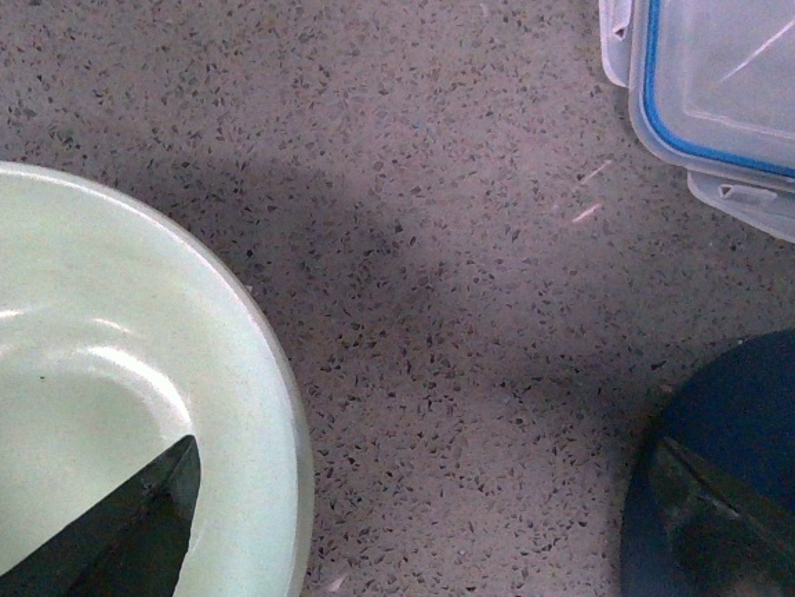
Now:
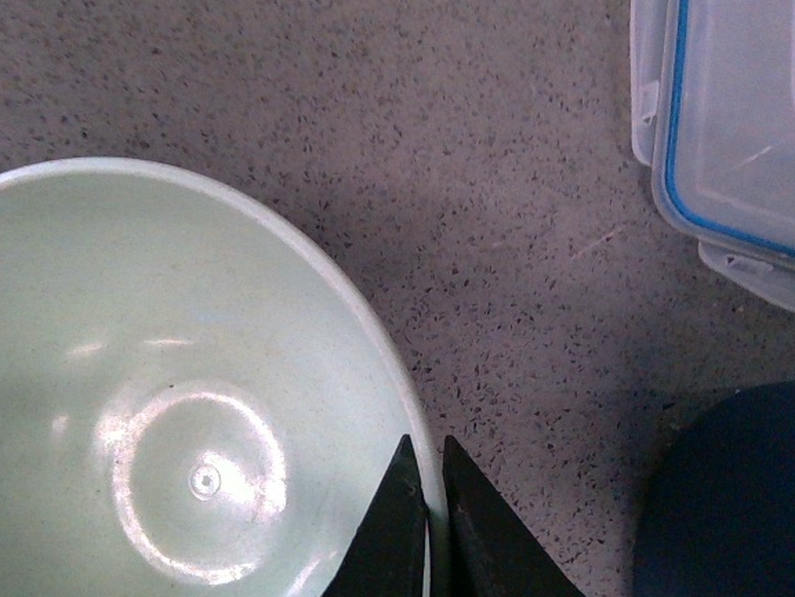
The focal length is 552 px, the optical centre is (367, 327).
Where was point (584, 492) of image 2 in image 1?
[561, 470]
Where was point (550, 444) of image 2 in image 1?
[518, 418]
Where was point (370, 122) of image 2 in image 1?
[291, 64]
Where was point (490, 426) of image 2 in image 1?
[448, 403]
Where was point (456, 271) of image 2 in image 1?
[400, 228]
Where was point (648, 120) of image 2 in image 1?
[621, 33]
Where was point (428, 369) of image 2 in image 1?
[372, 344]
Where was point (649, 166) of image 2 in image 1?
[625, 87]
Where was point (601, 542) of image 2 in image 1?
[582, 525]
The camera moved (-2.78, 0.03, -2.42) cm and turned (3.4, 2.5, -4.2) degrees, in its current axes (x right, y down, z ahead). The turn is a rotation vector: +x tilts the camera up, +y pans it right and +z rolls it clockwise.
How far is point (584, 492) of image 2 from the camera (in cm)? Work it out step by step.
In image 1: (561, 470)
Lens distortion: small
Without the rotation = (561, 470) rotated by (-3.4, -2.5, 4.2) degrees = (525, 516)
Shift in x = 525 - 584 = -59 px
Pixels from centre = 525 - 367 = 158 px
Depth = (focal length × move right - pixels from centre × move ahead) / shift = (552 × (-2.78) - 158 × (-2.42)) / (-59) = (-1534.56 - (-382.36)) / (-59) = -1152.2 / (-59) = 19.5 cm
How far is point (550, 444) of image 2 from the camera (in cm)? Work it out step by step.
In image 1: (518, 418)
Lens distortion: small
Without the rotation = (518, 418) rotated by (-3.4, -2.5, 4.2) degrees = (486, 461)
Shift in x = 486 - 550 = -64 px
Pixels from centre = 486 - 367 = 119 px
Depth = (focal length × move right - pixels from centre × move ahead) / shift = (552 × (-2.78) - 119 × (-2.42)) / (-64) = (-1534.56 - (-287.98)) / (-64) = -1246.58 / (-64) = 19.5 cm
